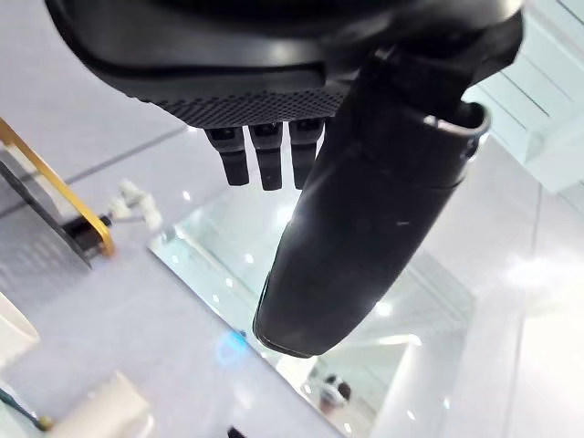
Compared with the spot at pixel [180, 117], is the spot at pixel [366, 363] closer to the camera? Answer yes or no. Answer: No.
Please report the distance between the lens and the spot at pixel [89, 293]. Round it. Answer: Around 50cm.
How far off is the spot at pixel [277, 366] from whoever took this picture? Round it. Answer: Around 58cm.
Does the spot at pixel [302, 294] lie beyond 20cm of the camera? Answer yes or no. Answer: No.
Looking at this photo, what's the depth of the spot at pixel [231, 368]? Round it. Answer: Around 54cm.
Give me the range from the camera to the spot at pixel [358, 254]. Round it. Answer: Around 7cm.
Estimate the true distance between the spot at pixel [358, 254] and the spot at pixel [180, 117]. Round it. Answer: Around 5cm.
